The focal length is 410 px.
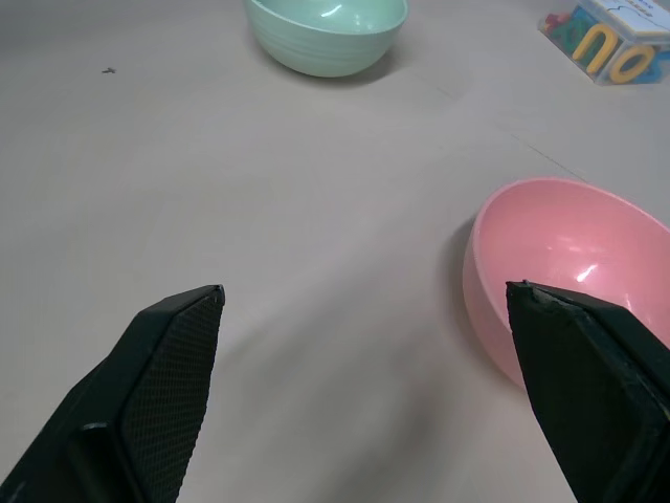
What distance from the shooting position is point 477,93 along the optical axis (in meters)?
0.391

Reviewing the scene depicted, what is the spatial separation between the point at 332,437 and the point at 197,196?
0.158 m

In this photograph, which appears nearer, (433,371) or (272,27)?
(433,371)

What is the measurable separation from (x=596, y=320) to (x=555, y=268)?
0.676 feet

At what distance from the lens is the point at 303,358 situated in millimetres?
205

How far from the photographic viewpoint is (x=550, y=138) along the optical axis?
370mm

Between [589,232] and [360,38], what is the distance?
0.205m

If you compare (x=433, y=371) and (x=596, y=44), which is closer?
(x=433, y=371)

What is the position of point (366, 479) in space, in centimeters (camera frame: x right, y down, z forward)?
(1.6, 9.9, 17.7)

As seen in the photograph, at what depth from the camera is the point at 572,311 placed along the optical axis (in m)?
0.075

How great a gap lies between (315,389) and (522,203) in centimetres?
16.2

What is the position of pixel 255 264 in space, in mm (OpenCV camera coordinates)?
(-41, 8, 232)

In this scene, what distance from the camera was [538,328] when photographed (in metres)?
0.085

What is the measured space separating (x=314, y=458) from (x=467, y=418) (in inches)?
3.06

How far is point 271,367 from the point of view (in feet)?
0.650

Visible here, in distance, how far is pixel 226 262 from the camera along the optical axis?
0.751 ft

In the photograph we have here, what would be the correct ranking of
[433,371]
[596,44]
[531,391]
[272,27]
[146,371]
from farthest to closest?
[596,44]
[272,27]
[433,371]
[531,391]
[146,371]

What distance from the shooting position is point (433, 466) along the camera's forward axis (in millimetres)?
184

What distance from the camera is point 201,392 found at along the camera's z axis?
8.7 centimetres

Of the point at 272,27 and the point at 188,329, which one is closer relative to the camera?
the point at 188,329

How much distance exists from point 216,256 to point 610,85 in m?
0.483

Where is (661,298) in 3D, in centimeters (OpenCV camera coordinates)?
(19.4, 2.7, 23.8)

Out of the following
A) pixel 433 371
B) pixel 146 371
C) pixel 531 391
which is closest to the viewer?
pixel 146 371
